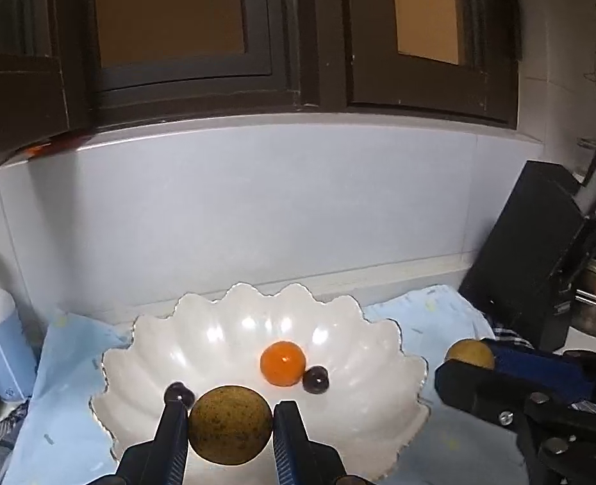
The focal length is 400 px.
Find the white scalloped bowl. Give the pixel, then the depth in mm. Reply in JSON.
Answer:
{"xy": [389, 383], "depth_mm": 339}

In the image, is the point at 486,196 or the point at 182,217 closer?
the point at 182,217

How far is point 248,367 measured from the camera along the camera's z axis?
399 millimetres

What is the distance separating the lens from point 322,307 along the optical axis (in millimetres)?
430

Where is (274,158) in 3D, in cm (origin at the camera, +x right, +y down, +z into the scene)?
(-2.3, -9.2, 42.1)

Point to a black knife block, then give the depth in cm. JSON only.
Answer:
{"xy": [549, 255], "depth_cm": 40.2}

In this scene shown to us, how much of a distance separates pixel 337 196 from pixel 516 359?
0.343 m

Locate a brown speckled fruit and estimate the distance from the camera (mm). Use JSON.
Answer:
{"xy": [230, 425], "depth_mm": 104}

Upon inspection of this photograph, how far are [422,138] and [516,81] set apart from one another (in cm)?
31.6

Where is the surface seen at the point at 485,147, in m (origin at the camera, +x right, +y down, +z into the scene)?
(0.280, -0.148, 0.529)

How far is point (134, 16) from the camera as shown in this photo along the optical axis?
0.439 metres

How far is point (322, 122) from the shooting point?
0.435 meters

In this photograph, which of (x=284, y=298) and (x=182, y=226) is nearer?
(x=182, y=226)

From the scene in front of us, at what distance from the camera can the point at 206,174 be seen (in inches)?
15.68

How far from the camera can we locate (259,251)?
45.4 centimetres

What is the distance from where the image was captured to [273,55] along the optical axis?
52.2 cm

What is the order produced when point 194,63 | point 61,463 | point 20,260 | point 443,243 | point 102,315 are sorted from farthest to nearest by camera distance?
point 443,243
point 194,63
point 102,315
point 20,260
point 61,463

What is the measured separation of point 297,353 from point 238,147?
0.217 m

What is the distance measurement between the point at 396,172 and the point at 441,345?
0.716 feet

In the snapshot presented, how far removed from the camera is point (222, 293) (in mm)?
456
